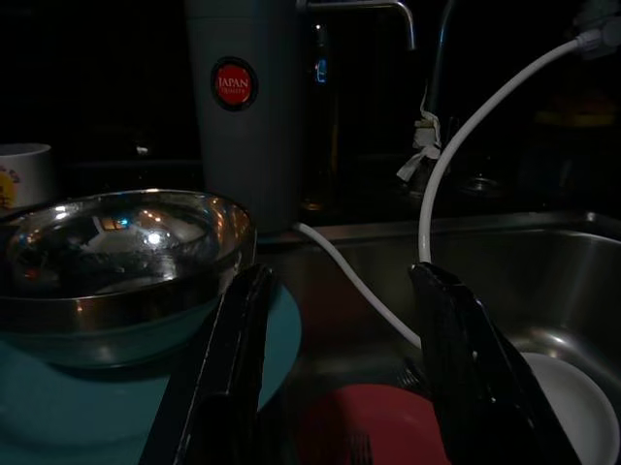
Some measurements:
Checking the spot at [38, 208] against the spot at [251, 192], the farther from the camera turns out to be the spot at [251, 192].
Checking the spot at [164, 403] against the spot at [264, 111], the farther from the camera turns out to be the spot at [264, 111].
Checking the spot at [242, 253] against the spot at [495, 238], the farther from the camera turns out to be the spot at [495, 238].
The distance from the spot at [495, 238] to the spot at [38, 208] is 507 mm.
